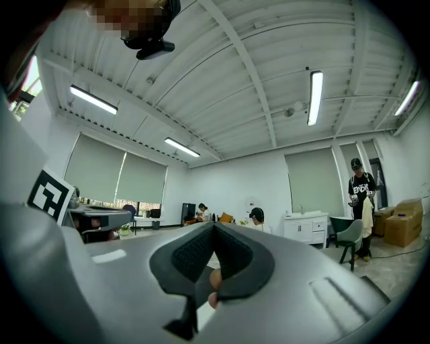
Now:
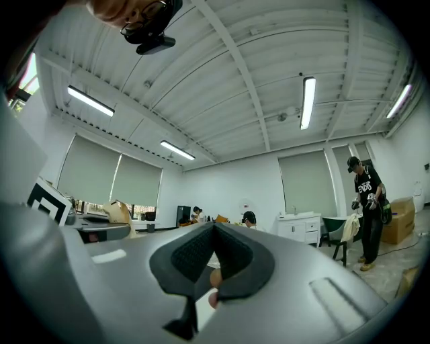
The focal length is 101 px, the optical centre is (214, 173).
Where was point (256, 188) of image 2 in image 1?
[262, 186]
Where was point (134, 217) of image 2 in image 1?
[139, 214]
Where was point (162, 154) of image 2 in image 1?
[166, 152]
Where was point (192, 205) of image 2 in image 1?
[197, 203]
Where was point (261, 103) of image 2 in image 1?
[267, 98]
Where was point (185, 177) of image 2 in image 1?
[190, 175]
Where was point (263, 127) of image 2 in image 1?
[270, 123]
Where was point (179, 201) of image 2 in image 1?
[184, 198]
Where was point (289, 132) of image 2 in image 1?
[296, 128]
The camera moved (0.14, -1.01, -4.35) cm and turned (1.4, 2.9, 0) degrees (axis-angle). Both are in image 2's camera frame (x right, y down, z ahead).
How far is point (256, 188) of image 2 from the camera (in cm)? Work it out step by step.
Match in image 1: (262, 186)
Lens distortion: small
With the camera's turn undone = (262, 186) rotated by (-1.4, -2.9, 0) degrees = (256, 188)
Shift in x = 256 - 256 = 0 px, too small to triangulate
Depth by eye: about 284.6 cm
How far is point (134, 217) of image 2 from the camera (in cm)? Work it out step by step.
Match in image 1: (139, 214)
Lens distortion: too large to triangulate
Depth by eye: about 275.7 cm
